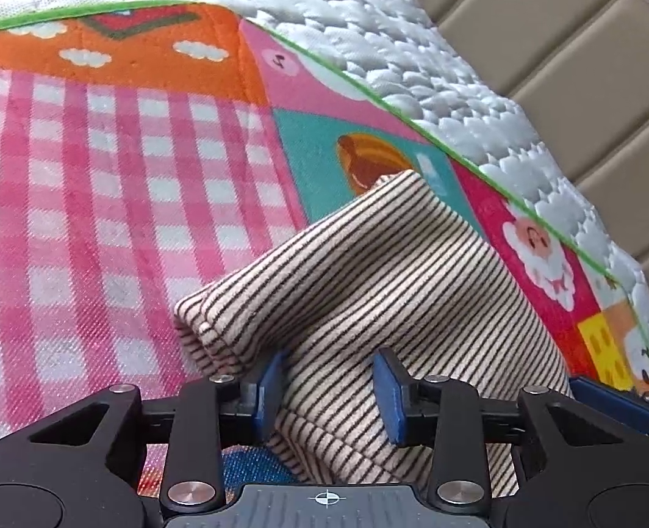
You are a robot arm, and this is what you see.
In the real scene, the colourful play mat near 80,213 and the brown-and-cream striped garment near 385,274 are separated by 12cm, point to point.
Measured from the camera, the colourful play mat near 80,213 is 17cm away.
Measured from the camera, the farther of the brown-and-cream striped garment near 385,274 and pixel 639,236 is pixel 639,236.
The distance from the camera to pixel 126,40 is 24cm.
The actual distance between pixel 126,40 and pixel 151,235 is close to 14cm.
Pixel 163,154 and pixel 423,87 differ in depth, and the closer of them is pixel 163,154.
